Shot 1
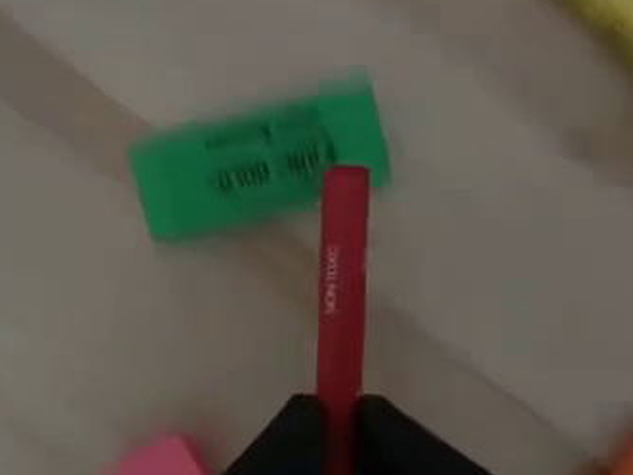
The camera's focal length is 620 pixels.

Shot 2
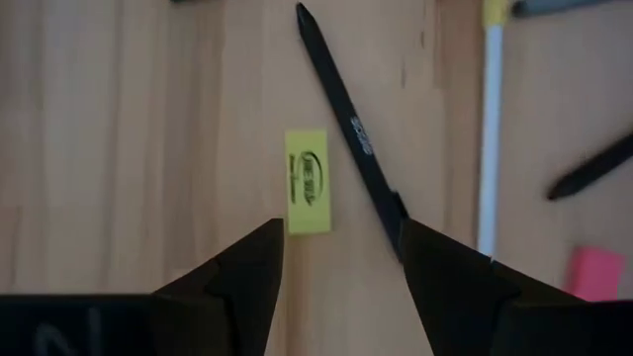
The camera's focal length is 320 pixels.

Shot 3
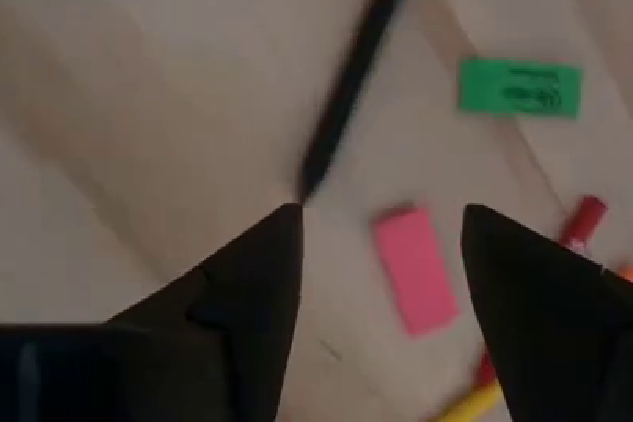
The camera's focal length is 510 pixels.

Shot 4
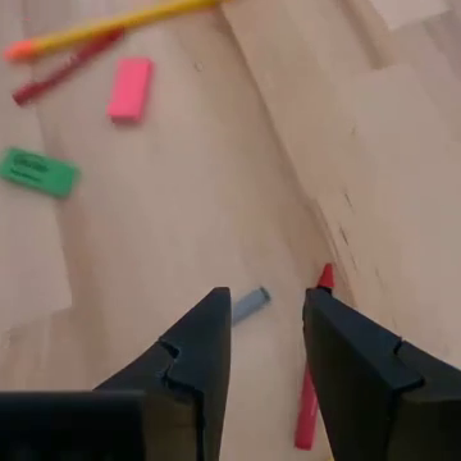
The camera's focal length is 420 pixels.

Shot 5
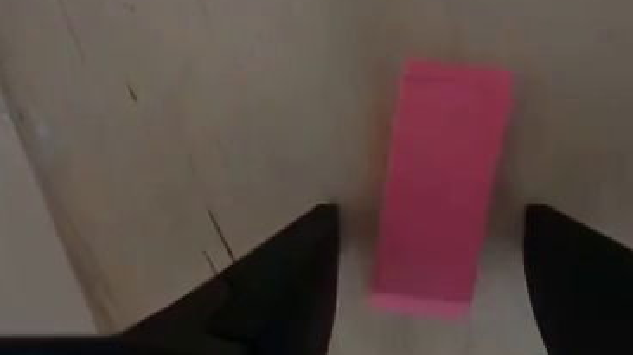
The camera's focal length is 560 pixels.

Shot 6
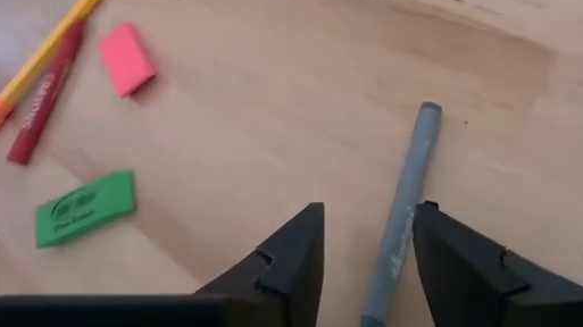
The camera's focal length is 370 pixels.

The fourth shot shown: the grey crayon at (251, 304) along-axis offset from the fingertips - 9 cm
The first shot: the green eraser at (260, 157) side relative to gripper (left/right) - left
